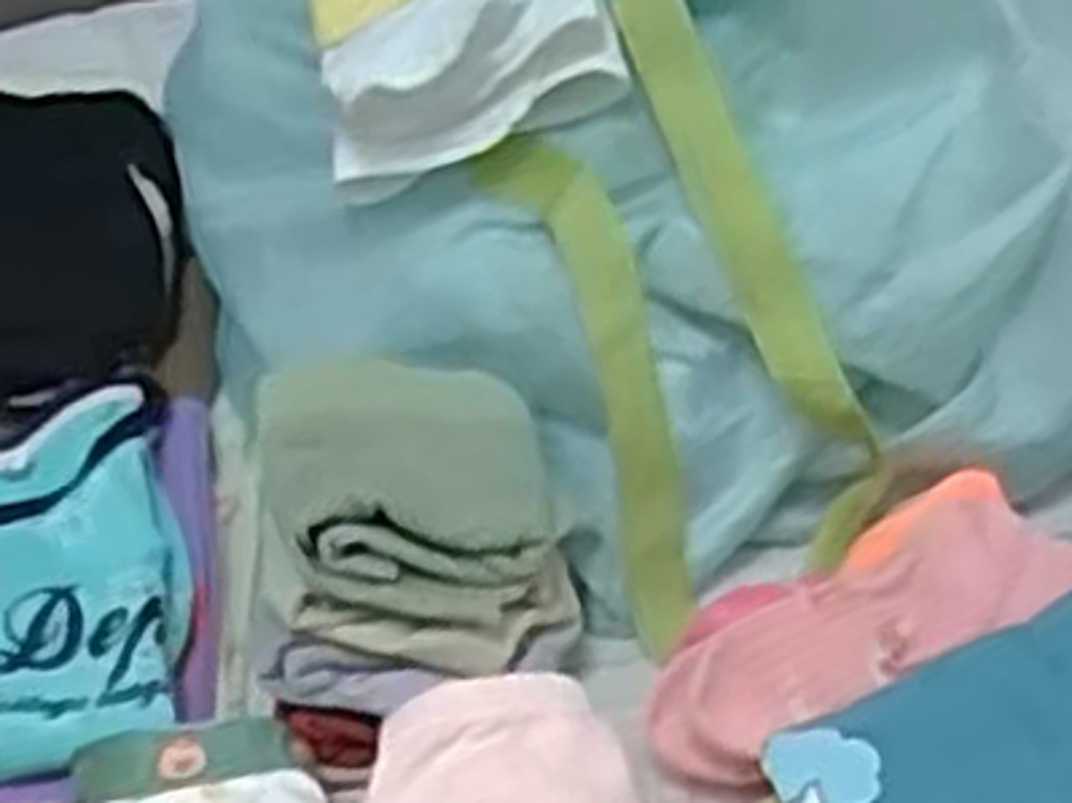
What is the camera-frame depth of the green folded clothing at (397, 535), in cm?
63.7
